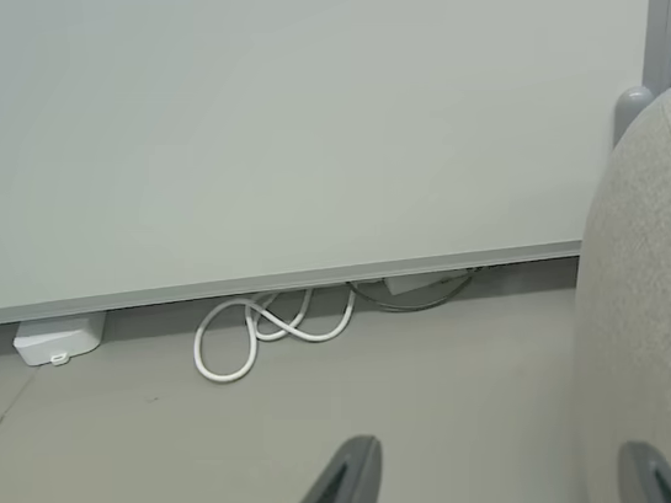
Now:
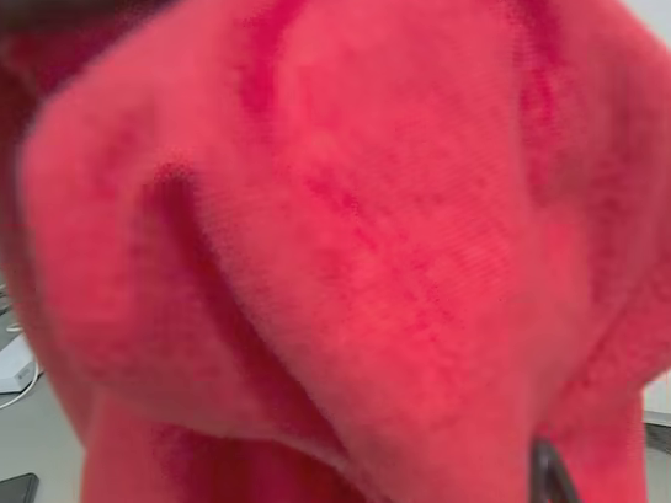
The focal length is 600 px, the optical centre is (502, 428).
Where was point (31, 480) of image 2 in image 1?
out of view
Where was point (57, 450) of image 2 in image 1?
out of view
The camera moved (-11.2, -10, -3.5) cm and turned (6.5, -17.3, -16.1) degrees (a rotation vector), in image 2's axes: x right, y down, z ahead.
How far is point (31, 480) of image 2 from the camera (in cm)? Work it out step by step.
In image 1: out of view, so can't triangulate
Depth: about 84.8 cm
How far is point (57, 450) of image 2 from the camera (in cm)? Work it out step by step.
In image 1: out of view, so can't triangulate
Depth: about 90.1 cm
